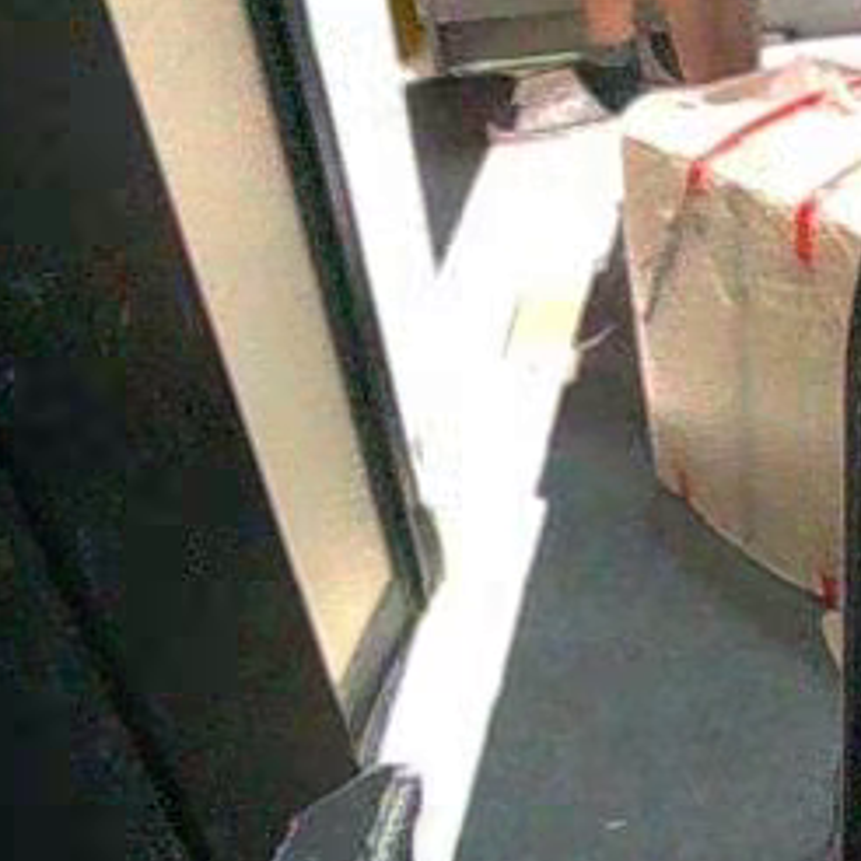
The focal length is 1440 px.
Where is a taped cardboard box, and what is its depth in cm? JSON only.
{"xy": [754, 173], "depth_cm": 100.2}
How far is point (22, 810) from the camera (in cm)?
24.7
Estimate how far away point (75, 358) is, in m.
0.279
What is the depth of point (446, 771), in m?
1.115
